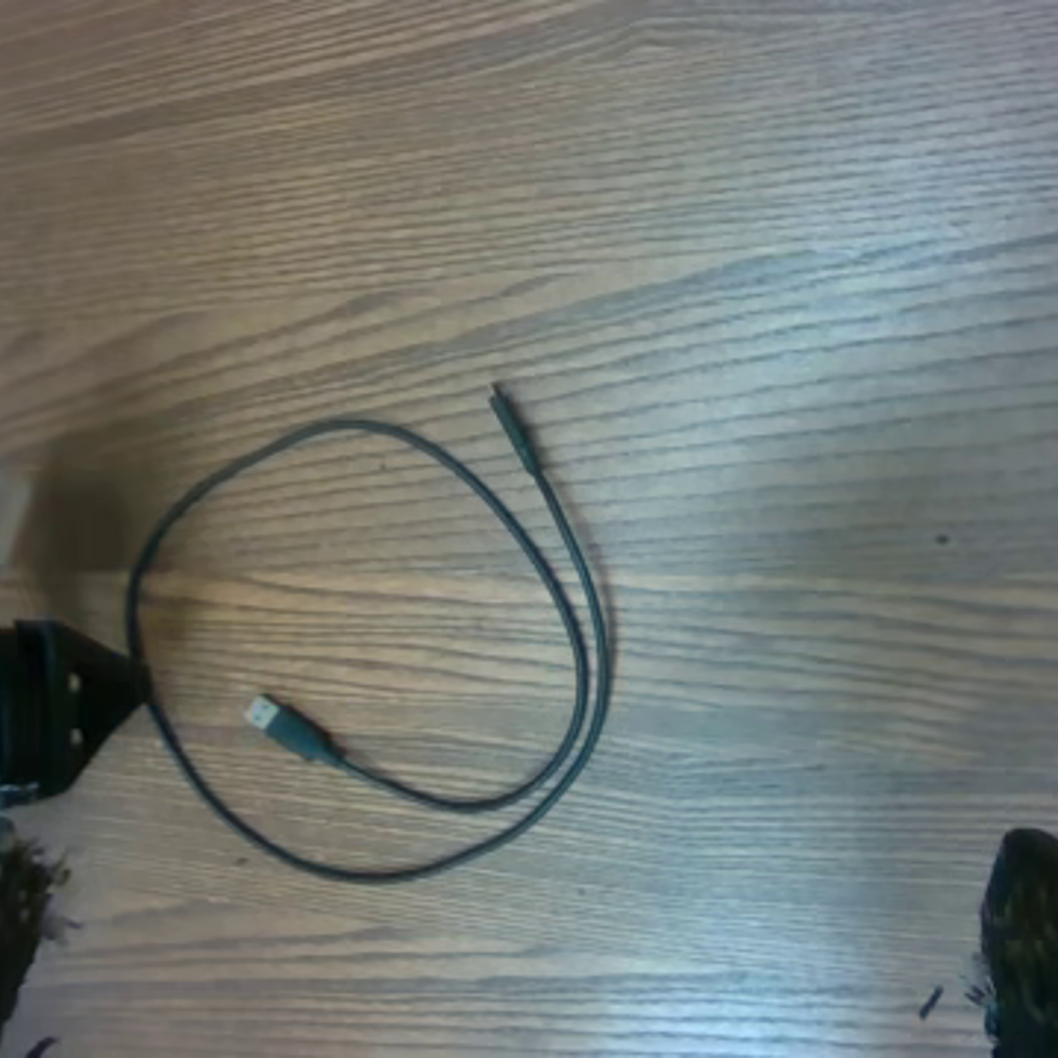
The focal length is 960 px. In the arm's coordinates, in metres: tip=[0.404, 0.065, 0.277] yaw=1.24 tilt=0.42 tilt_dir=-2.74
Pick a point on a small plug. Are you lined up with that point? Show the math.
Small plug: at (283, 721)
Going straight down, the gripper lands at: (745, 534)
Error right in the image: about -0.200 m
Error up in the image: about -0.094 m
Image right, in the arm's axes = (cos(yaw), sin(yaw)) = (cos(1.24), sin(1.24)) = (0.325, 0.946)
Image up, in the arm's axes = (-sin(yaw), cos(yaw)) = (-0.946, 0.325)
Move = error right * image right + error up * image up = -0.200 * (0.325, 0.946) + (-0.094) * (-0.946, 0.325) = (0.024, -0.220) m
Goal = tip + move = (0.404, 0.065) + (0.024, -0.220) = (0.428, -0.155) m
Length of the move = sqrt(0.024^2 + (-0.220)^2) = 0.221 m
Lined up (within 0.02 m)? 0.221 >= 0.02, so no
